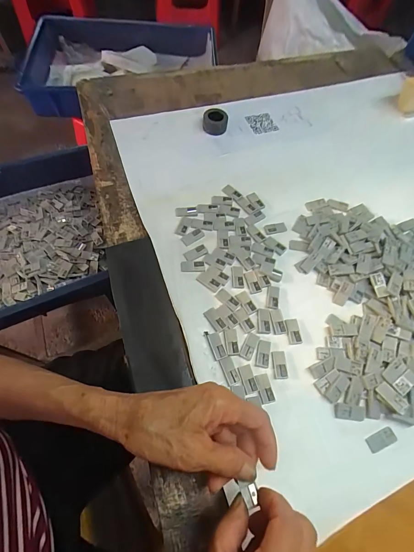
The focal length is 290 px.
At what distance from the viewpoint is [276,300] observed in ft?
1.098

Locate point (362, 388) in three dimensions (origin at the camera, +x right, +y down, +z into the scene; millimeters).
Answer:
(158, 114, 295)

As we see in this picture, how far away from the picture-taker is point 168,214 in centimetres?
37.8

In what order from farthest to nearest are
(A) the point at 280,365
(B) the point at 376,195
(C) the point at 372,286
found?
(B) the point at 376,195 → (C) the point at 372,286 → (A) the point at 280,365

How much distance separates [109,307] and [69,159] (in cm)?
56.9

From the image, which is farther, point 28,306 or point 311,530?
point 28,306

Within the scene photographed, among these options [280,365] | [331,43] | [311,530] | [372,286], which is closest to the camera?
[311,530]

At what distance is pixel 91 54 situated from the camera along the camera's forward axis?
0.814 metres

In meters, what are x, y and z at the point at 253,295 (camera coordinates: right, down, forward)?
(0.055, 0.023, 0.339)

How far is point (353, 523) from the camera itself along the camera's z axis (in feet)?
0.825

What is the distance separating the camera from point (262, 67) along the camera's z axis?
52.8cm

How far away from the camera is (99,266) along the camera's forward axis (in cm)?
51.6

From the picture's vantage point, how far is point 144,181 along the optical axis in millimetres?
578

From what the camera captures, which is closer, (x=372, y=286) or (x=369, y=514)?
(x=369, y=514)

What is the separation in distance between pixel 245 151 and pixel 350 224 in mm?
208

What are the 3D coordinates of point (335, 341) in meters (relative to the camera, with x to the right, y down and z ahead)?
(0.140, 0.072, 0.317)

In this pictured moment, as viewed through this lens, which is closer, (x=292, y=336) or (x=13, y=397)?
(x=13, y=397)

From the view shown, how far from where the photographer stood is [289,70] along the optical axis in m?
0.551

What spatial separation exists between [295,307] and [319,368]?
0.226ft

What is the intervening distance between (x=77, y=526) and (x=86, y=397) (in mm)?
294

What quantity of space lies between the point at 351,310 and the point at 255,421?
0.632 feet

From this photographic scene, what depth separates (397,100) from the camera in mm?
499

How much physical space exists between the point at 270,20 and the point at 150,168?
457 millimetres
